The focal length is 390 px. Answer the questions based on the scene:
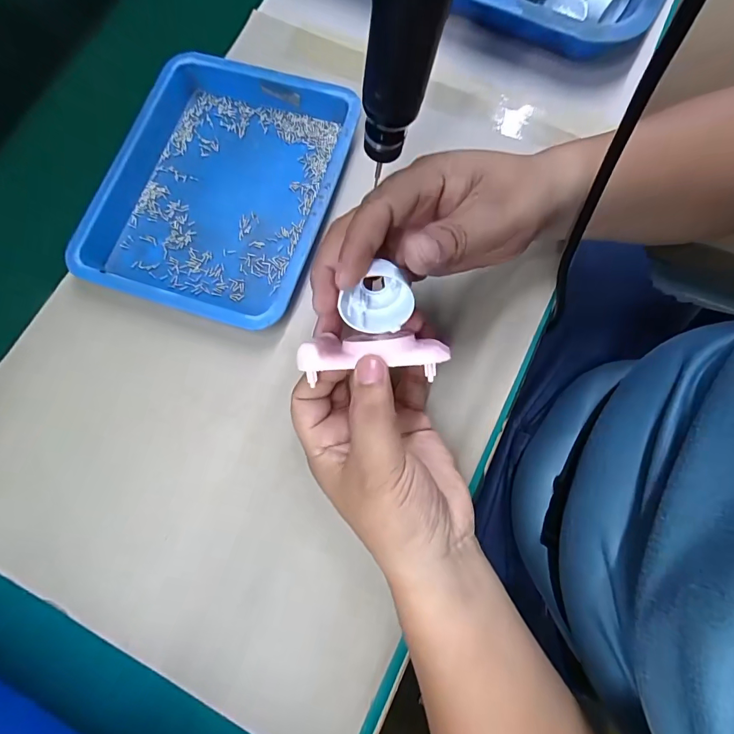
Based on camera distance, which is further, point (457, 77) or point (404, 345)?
point (457, 77)

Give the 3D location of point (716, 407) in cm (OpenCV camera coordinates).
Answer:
(19.0, 2.2, 21.3)

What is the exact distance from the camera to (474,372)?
0.298 meters

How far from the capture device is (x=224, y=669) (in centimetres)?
24.8

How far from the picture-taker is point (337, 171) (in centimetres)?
30.1

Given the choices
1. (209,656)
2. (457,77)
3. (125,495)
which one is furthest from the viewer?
(457,77)

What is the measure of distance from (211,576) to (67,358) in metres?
0.199

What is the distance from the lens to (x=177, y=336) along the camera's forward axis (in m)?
0.300

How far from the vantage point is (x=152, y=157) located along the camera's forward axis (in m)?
0.334

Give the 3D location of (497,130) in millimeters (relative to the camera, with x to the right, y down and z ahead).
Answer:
(114, -206, 341)

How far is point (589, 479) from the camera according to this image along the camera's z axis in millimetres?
276

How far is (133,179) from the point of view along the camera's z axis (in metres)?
0.323

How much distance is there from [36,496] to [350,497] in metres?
0.240

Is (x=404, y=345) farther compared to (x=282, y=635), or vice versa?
(x=282, y=635)

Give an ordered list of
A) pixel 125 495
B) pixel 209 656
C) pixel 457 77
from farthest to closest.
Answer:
pixel 457 77, pixel 125 495, pixel 209 656

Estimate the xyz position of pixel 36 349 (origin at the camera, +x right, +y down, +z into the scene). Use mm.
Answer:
(-255, -14, 302)

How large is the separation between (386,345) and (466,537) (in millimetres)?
114

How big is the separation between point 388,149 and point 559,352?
274mm

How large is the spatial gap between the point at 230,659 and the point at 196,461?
0.129m

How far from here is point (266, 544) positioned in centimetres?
27.0

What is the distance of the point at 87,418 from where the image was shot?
29.4 centimetres

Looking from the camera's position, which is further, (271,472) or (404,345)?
(271,472)

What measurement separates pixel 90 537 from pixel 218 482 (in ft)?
0.298
